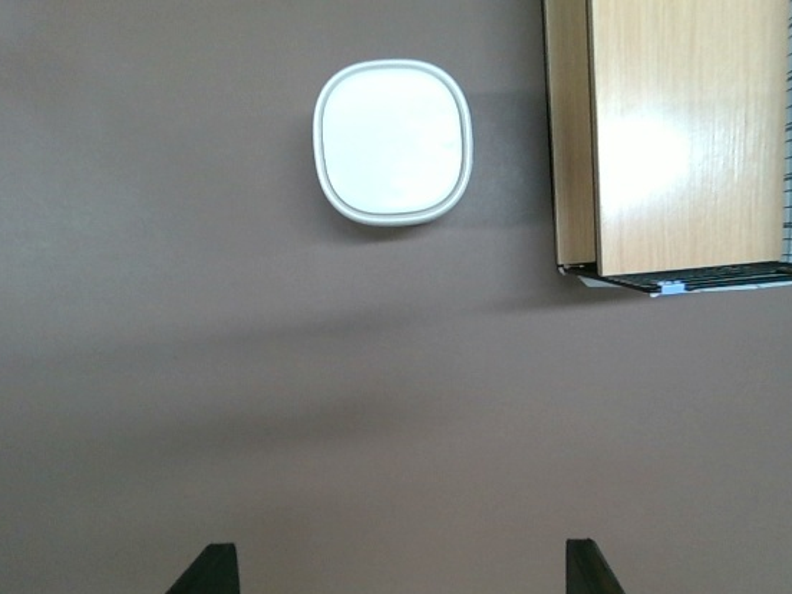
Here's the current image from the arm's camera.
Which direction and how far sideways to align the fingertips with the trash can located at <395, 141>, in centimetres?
3.1 cm left

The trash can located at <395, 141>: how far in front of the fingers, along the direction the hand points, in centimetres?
32.5 cm

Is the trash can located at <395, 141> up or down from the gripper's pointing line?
up

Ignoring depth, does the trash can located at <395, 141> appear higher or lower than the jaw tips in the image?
higher

